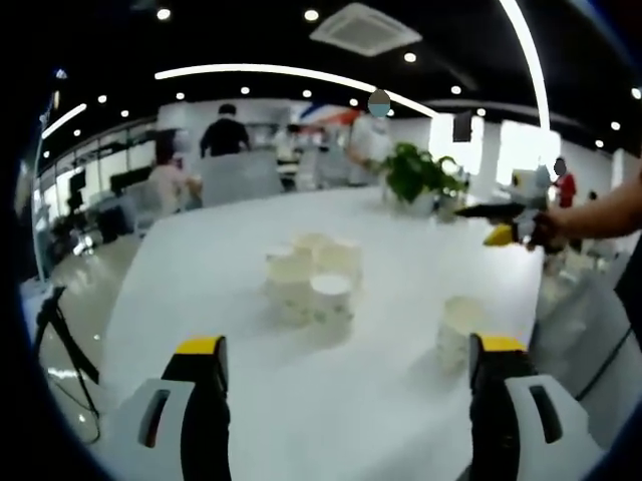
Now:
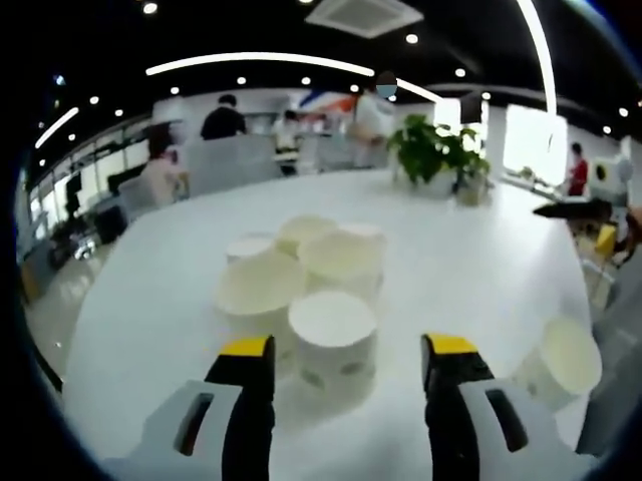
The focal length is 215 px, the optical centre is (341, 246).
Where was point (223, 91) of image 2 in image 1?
[227, 99]
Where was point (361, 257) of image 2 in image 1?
[348, 259]
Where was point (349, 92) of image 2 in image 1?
[348, 106]
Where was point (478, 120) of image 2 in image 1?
[468, 140]
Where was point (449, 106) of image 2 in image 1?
[444, 122]
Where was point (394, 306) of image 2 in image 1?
[370, 293]
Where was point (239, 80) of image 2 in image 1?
[243, 90]
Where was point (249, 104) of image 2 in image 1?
[251, 114]
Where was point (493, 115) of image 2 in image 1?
[487, 131]
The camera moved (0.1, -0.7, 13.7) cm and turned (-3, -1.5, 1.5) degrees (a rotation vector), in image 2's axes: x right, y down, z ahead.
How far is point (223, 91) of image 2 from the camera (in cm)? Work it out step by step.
Same point in image 1: (227, 99)
Lens distortion: too large to triangulate
Depth by eye ≈ 313.7 cm
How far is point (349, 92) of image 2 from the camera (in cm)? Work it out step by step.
Same point in image 1: (348, 106)
Lens distortion: too large to triangulate
Depth by eye ≈ 461.4 cm
